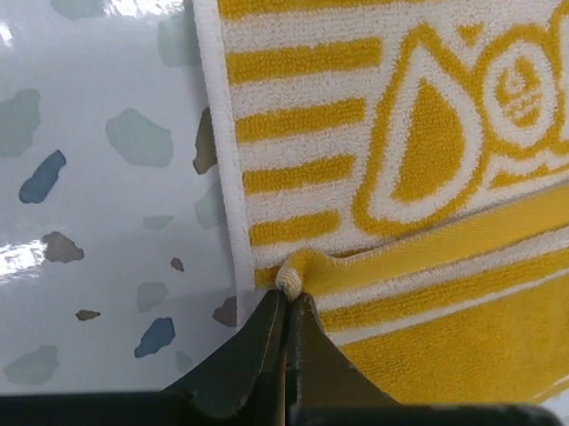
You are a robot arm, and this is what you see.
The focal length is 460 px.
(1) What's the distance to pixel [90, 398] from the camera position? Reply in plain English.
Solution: Roughly 3.4 centimetres.
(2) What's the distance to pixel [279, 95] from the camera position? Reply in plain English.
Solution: Roughly 13.4 centimetres.
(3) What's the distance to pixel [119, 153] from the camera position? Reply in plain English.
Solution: Roughly 12.8 centimetres.
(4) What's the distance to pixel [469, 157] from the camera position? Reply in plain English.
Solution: Roughly 15.9 centimetres.
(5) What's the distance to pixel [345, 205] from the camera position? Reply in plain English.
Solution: Roughly 15.0 centimetres.
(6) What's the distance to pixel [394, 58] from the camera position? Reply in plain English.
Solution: Roughly 14.0 centimetres.
